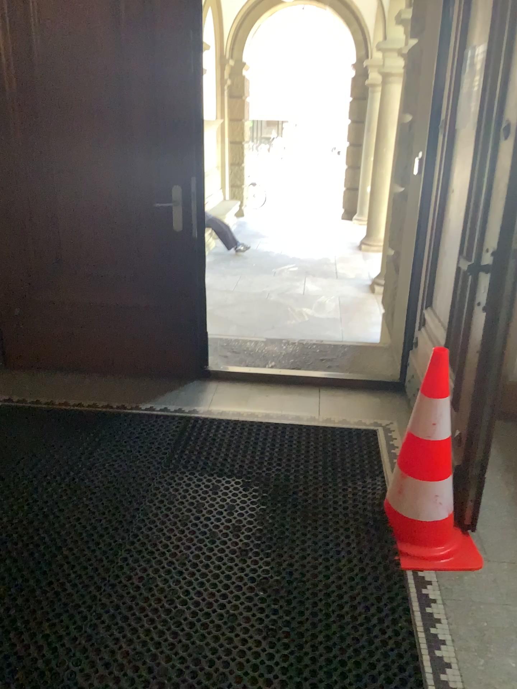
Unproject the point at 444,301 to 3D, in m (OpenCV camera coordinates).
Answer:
(0.82, -0.16, 2.51)

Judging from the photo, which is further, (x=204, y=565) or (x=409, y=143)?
(x=409, y=143)

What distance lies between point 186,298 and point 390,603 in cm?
198

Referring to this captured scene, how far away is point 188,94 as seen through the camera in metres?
2.91

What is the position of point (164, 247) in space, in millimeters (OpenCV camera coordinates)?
(-523, -502, 3219)

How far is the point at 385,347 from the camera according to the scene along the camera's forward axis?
385 centimetres

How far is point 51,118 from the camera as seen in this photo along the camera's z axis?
3049mm

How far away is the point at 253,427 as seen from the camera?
290 centimetres

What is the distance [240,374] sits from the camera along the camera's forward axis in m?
3.49

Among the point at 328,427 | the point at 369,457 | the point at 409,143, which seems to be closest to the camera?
the point at 369,457

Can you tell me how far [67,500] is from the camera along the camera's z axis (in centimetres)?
233

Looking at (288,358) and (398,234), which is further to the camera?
(398,234)

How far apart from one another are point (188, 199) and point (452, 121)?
137 cm

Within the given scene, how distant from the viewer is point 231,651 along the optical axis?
168 cm

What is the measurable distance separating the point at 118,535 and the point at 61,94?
2247 mm

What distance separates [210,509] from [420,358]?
1348 millimetres

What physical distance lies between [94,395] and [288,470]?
127 centimetres

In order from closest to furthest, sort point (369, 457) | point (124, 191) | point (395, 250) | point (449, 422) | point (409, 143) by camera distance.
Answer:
point (449, 422) < point (369, 457) < point (124, 191) < point (409, 143) < point (395, 250)

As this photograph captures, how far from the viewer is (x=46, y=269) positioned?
11.0 ft

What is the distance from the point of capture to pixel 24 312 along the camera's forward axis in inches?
135

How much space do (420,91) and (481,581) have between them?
113 inches

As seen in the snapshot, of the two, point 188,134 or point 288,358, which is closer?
point 188,134

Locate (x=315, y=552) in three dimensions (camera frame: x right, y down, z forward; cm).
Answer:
(21, 78, 207)
